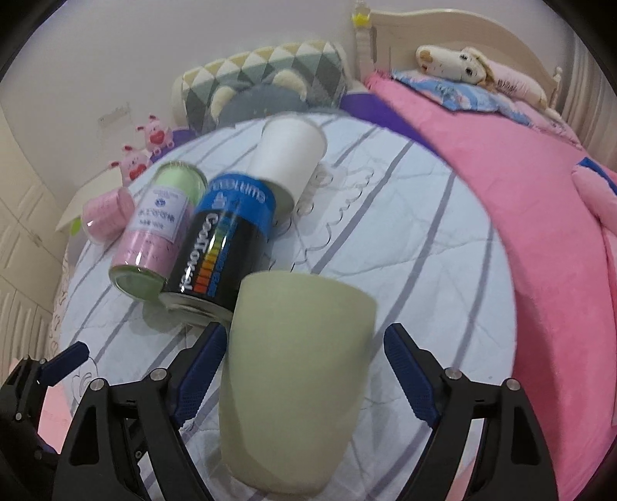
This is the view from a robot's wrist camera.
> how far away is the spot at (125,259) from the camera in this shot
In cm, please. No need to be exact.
About 14 cm
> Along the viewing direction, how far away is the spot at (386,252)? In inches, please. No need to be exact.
About 7 in
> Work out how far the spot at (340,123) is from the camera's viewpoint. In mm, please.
About 306 mm
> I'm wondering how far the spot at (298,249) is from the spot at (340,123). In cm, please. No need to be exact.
About 23 cm
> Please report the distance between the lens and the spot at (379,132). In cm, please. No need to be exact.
About 29 cm
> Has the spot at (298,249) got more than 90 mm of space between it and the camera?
Yes
